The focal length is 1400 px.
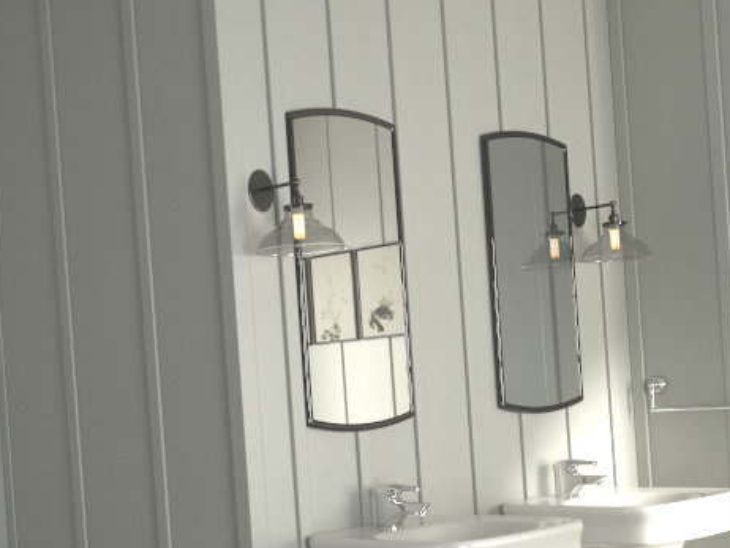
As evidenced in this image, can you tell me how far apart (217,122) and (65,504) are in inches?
50.8

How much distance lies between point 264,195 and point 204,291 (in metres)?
0.30

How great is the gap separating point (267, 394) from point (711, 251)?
1747 mm

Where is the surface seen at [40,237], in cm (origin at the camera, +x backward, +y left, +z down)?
(-418, 98, -11)

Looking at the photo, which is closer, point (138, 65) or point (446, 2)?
point (138, 65)

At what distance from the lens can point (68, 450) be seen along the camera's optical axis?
4080 mm

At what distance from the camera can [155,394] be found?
12.4 ft

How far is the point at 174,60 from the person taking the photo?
12.2 feet

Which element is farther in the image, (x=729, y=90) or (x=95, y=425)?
(x=729, y=90)

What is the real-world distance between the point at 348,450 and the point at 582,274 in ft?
4.07

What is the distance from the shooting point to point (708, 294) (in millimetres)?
4626

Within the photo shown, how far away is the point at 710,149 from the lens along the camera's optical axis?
4.62 m

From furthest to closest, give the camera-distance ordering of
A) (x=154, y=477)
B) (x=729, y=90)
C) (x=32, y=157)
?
(x=729, y=90) > (x=32, y=157) > (x=154, y=477)

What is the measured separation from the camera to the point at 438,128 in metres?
4.20

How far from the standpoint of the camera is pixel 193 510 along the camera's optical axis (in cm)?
368

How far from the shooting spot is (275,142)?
370 centimetres

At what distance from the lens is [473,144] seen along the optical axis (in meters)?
4.31

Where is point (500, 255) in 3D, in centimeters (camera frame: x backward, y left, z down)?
(-432, -41, -5)

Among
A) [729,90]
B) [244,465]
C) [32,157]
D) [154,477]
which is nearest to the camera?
[244,465]

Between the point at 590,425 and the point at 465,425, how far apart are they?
63 cm

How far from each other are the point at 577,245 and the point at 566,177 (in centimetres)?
23

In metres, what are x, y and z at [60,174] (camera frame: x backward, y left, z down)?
(-4.10, 0.89, -0.29)

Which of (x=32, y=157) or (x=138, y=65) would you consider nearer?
(x=138, y=65)
